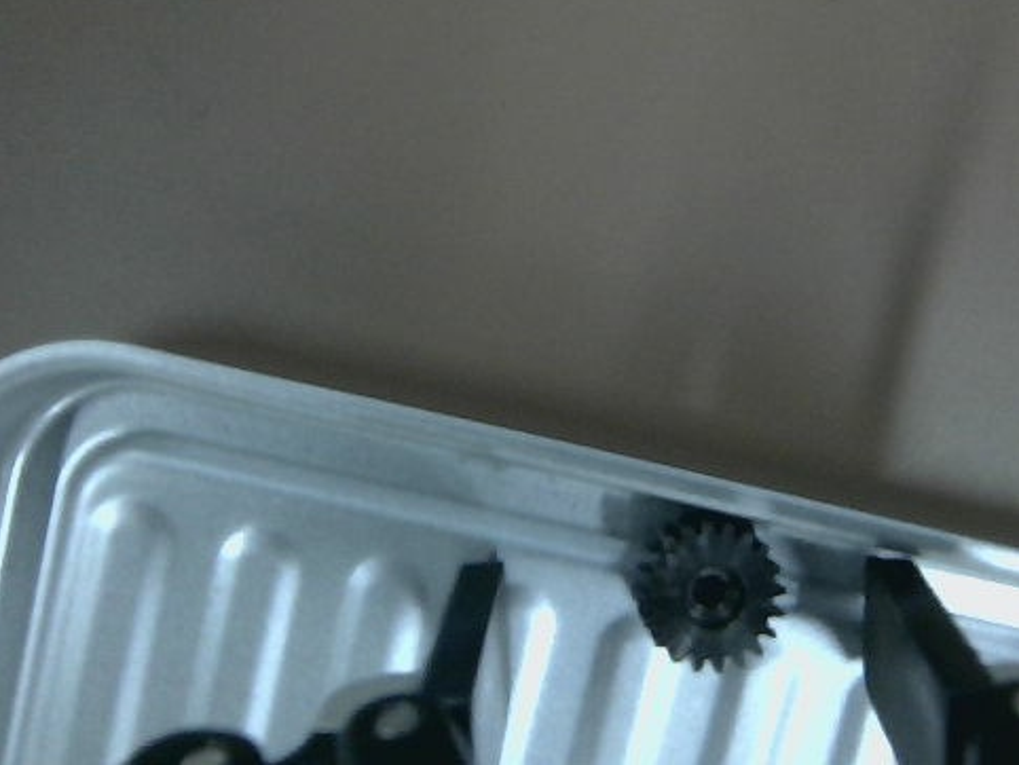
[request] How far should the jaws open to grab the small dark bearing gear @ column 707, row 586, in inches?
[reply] About 0.8in
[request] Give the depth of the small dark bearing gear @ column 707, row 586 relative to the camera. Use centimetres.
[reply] About 14.4cm
